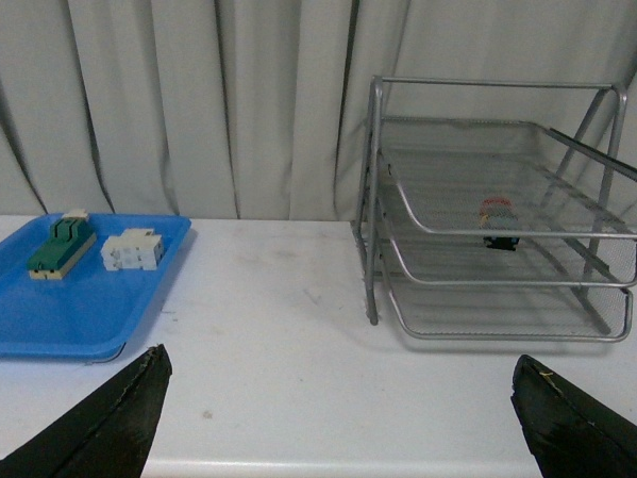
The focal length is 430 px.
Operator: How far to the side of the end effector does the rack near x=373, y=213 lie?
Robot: 85 mm right.
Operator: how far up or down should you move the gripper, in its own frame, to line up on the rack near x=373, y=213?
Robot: 136 mm down.
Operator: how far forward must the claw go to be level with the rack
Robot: Around 394 mm.
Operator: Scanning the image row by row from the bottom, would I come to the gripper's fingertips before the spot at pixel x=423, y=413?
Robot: No.
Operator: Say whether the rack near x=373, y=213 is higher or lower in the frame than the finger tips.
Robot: Higher.
